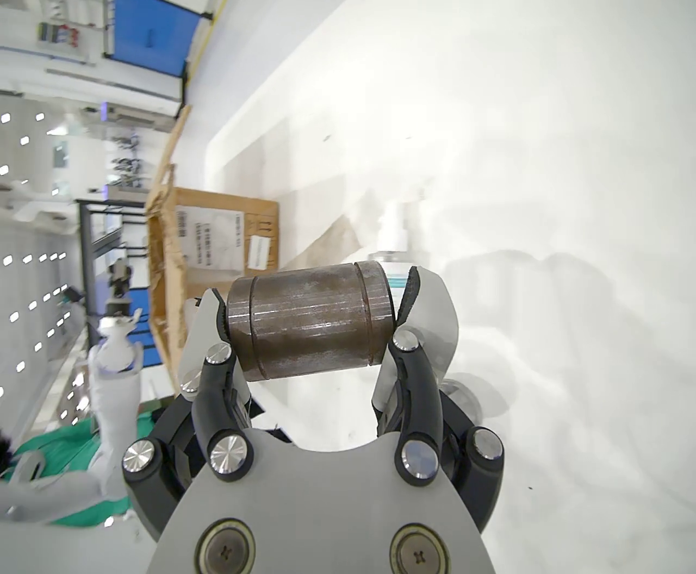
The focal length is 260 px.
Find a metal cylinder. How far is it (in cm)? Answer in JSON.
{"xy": [317, 319], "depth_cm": 10.8}
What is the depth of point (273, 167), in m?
0.415
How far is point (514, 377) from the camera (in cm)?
16.9
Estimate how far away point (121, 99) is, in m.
3.774
